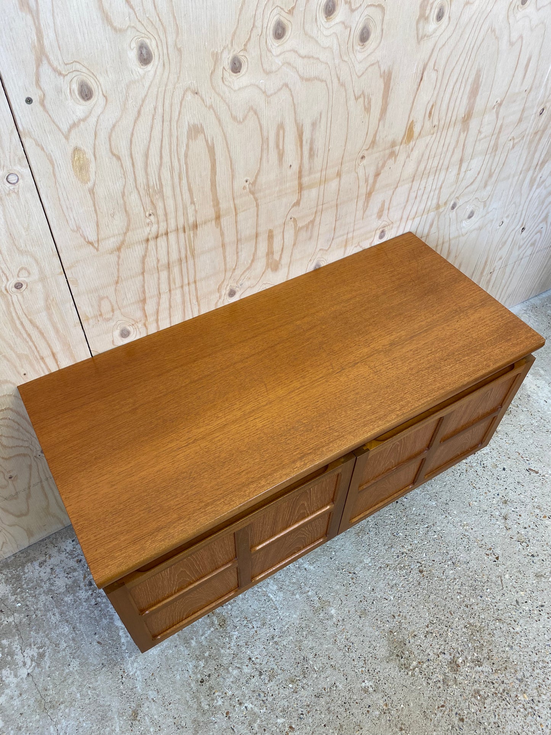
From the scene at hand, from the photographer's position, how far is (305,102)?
3.57 ft

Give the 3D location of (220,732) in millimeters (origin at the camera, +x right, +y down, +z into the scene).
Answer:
(-132, 870, 1259)

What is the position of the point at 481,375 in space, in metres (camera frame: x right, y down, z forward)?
(0.47, 0.02, 1.22)

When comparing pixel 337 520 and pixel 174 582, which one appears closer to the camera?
pixel 174 582

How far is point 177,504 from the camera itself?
982 mm

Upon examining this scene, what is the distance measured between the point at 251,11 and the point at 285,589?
53.7 inches

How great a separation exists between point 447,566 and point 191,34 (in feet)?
4.78

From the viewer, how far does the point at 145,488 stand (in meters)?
1.00

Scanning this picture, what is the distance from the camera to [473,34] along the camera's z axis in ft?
3.95

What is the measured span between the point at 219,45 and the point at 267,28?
100mm

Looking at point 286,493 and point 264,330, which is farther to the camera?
point 264,330

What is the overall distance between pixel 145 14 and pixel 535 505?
1.65 metres

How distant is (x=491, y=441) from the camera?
1819 mm

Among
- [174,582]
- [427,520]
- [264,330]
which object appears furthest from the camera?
[427,520]

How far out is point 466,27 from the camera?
1181mm

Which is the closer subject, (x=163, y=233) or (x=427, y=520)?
(x=163, y=233)

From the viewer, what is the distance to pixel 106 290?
112 cm

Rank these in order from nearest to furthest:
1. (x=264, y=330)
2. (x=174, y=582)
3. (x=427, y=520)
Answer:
(x=174, y=582)
(x=264, y=330)
(x=427, y=520)

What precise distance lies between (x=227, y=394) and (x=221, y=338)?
0.58 ft

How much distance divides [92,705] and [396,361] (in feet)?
3.66

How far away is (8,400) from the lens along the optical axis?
116 centimetres

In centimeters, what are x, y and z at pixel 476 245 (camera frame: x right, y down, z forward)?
(68, -42, 180)

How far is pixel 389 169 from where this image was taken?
1353 mm
